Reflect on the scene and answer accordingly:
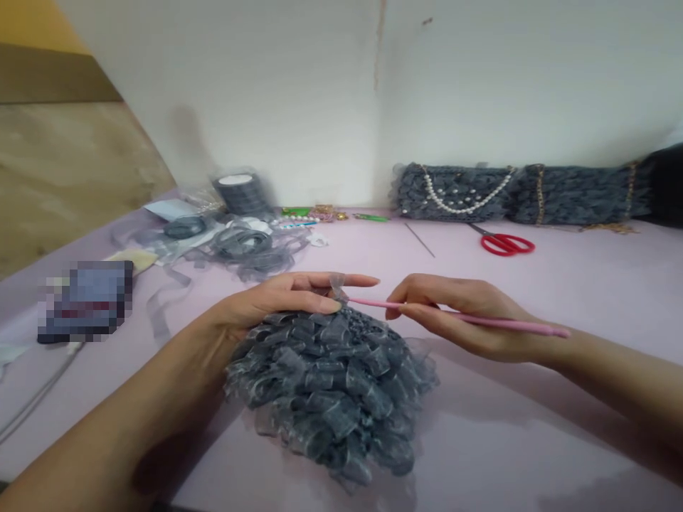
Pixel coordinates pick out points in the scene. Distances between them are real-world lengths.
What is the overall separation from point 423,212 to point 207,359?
494 millimetres

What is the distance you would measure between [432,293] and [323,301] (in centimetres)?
8.3

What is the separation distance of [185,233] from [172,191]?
18.7cm

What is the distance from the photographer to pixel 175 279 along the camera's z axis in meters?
0.364

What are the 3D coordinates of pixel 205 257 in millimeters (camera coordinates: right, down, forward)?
(-261, 5, 414)

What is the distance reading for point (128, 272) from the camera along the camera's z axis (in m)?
0.379

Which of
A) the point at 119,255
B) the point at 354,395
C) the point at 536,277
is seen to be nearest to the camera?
the point at 354,395

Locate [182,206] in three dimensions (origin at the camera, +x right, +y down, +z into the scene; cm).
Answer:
(-39.0, -16.2, 53.3)

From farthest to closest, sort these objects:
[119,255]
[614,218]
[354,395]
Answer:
[614,218] → [119,255] → [354,395]

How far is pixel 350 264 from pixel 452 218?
283 mm

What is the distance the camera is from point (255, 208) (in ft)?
1.640

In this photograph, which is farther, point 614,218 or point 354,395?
point 614,218

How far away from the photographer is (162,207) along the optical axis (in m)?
0.506

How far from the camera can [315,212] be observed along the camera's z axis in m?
0.527

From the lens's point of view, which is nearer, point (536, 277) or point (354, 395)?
point (354, 395)

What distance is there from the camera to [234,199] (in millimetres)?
474

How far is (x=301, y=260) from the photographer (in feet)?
1.334

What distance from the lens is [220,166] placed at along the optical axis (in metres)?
0.481

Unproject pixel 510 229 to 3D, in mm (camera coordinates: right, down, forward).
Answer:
(350, -73, 473)

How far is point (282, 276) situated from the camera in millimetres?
208

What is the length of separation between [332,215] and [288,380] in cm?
44.9

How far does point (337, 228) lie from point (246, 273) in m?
0.241
